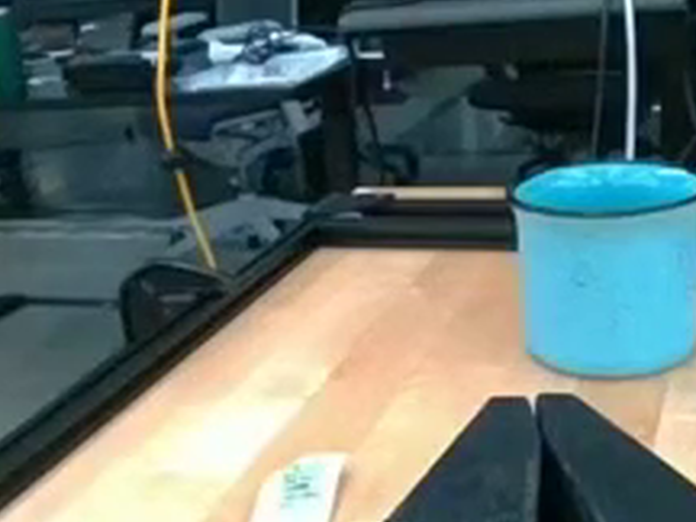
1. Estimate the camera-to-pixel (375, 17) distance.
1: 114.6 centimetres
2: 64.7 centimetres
1
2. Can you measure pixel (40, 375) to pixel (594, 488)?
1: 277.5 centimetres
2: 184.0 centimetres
1
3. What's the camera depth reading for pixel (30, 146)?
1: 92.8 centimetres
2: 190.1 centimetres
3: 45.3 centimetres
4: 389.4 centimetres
4
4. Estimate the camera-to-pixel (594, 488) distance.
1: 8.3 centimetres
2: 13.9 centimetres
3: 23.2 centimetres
1
